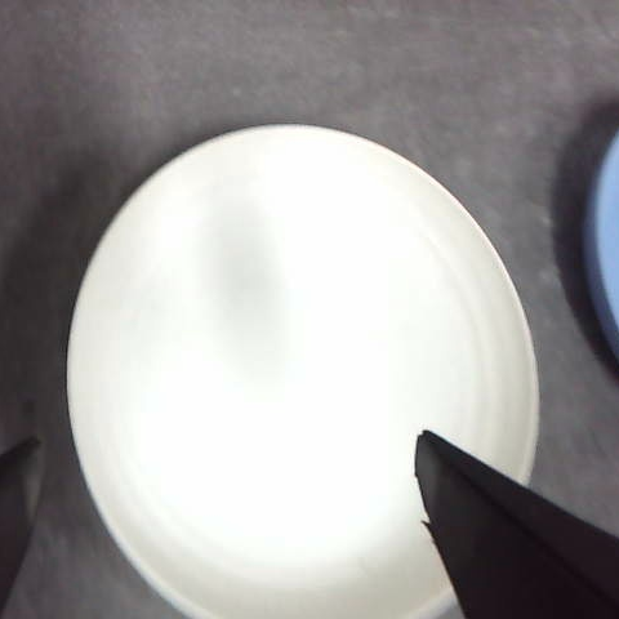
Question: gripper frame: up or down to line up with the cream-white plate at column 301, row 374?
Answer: down

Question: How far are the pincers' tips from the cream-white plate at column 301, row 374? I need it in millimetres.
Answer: 140

